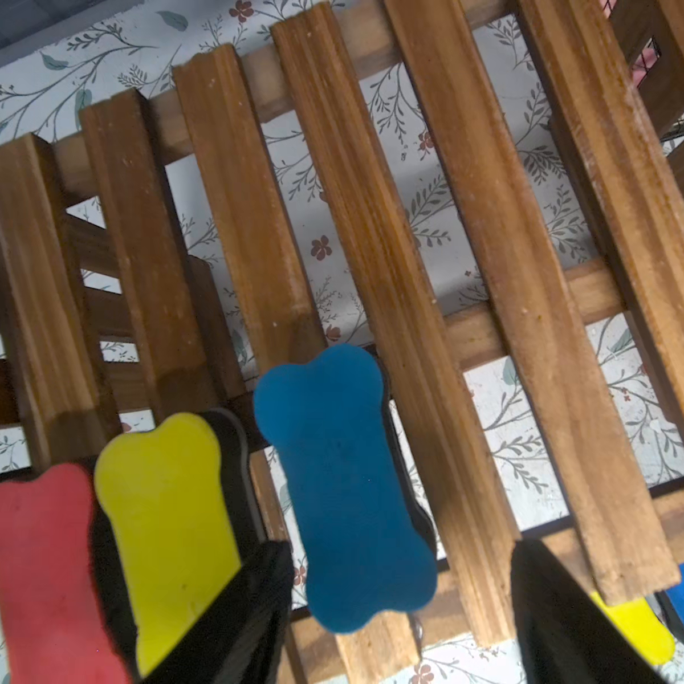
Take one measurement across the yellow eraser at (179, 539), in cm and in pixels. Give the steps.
True size ≈ 3.4 cm
Opposite edges: (119, 555), (231, 527)
Apparent size = √((231 - 119)² + (555 - 527)²) = 115 px
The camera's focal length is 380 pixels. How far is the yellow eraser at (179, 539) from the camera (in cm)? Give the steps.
Depth = focal length · true size / apparent size = 380 · 3.4 / 115 = 11.2 cm
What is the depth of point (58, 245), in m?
0.136
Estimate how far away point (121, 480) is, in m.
0.111
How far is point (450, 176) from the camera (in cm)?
12.2
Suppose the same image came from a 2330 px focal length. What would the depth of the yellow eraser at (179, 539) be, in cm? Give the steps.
Depth = focal length · true size / apparent size = 2330 · 3.4 / 115 = 68.9 cm
